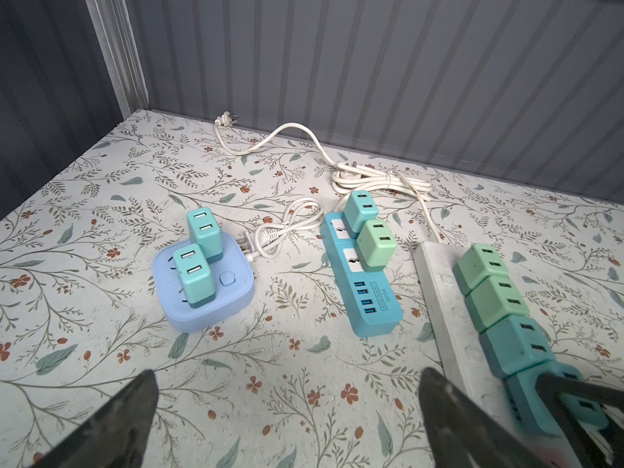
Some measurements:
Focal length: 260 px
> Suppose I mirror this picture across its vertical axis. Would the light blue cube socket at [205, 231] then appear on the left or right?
right
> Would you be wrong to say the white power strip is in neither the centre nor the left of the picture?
no
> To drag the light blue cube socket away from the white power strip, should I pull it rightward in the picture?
no
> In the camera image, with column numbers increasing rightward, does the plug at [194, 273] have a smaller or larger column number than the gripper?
smaller
